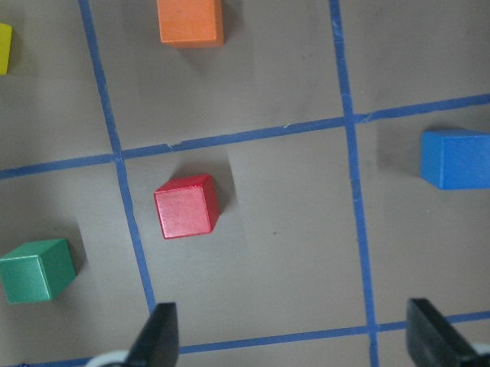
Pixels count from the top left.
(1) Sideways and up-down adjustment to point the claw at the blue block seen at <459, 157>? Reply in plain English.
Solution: Translate 6.5 inches to the right and 2.0 inches up.
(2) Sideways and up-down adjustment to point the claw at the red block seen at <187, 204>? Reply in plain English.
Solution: Translate 3.3 inches to the left and 0.2 inches up.
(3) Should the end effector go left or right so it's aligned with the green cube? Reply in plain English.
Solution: Going by the photo, left.
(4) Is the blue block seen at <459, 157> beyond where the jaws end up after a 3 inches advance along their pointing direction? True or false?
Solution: true
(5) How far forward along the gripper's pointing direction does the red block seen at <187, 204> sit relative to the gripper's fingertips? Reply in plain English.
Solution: Something like 7.9 inches.
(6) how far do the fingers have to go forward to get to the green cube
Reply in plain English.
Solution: That'd be 8.3 inches.
